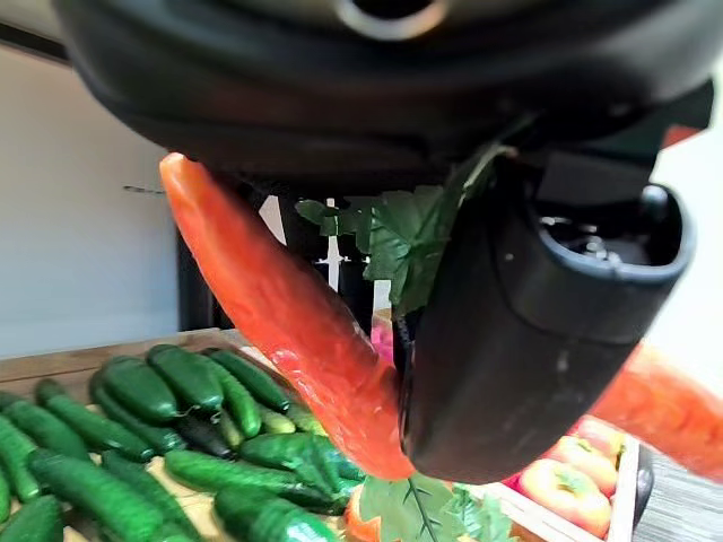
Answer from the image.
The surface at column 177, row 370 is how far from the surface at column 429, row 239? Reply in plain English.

~17.8 in

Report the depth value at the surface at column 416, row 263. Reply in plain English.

3.2 in or so.

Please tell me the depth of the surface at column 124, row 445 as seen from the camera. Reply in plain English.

Its depth is about 14.0 in.

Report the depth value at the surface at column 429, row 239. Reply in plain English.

Its depth is about 3.0 in.

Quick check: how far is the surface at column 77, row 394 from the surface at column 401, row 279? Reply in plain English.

Roughly 21.6 in in a straight line.

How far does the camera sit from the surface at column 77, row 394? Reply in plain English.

17.3 in from the camera.

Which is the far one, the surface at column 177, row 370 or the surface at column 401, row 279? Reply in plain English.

The surface at column 177, row 370 is further away.

